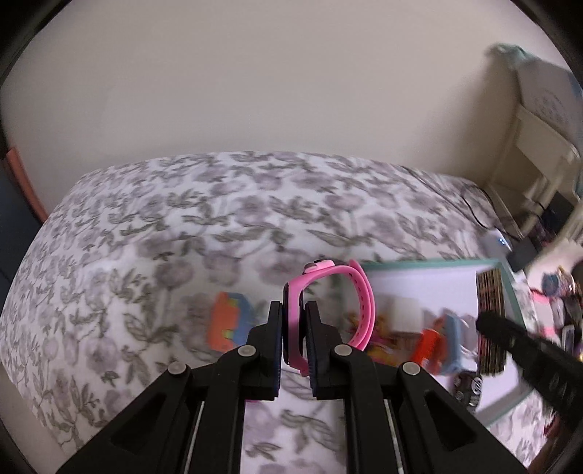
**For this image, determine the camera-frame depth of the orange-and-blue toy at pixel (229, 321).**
about 8.7 in

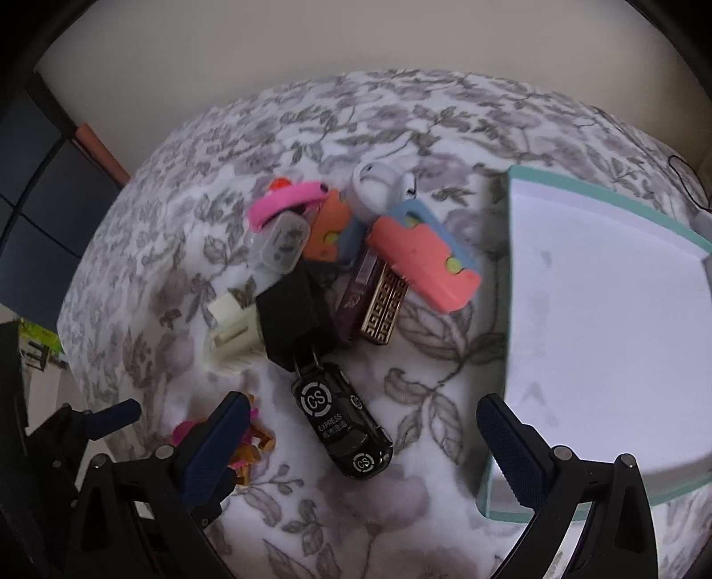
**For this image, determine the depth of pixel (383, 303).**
about 6.4 in

